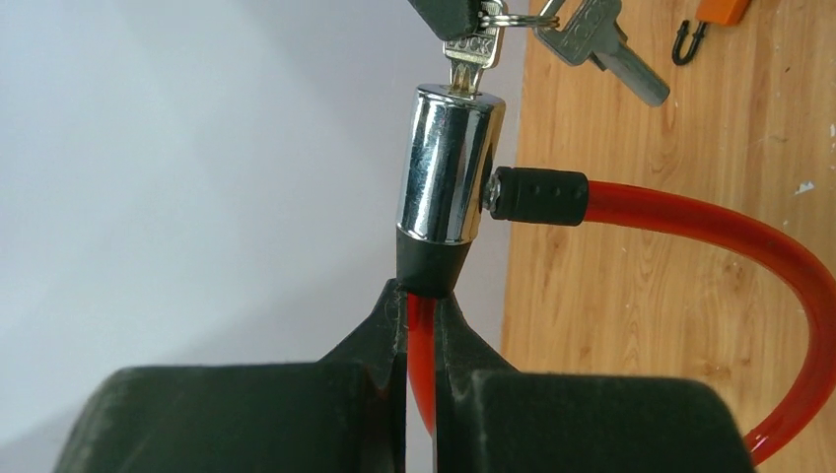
<question>Confirm or deny: the chrome cylinder at (456, 120) is wider than 10mm. (Y/N)</question>
<answer>Y</answer>
<question>The chrome cylinder at (456, 120) from the thin key at (471, 51), distance? No need to be exact. Tell me briefly.</question>
<answer>About 17mm.</answer>
<question>The chrome cylinder at (456, 120) — real length? No need to be exact. Answer in a sentence.</question>
<answer>I'd say 40mm.</answer>
